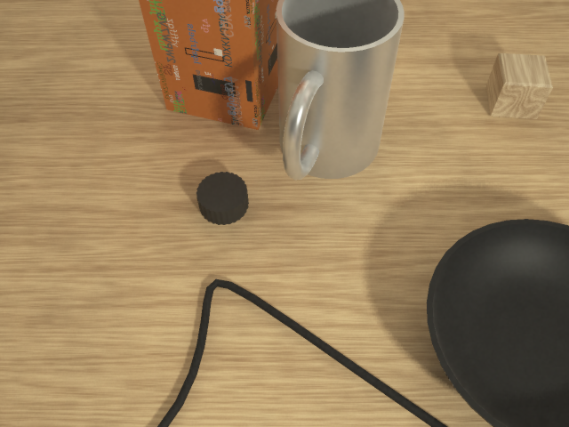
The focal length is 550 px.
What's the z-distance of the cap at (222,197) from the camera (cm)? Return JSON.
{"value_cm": 34}

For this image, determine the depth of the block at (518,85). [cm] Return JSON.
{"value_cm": 36}

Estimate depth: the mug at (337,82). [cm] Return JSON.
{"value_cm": 29}

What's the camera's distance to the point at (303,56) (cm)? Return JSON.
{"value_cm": 29}

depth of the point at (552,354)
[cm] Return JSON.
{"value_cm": 29}

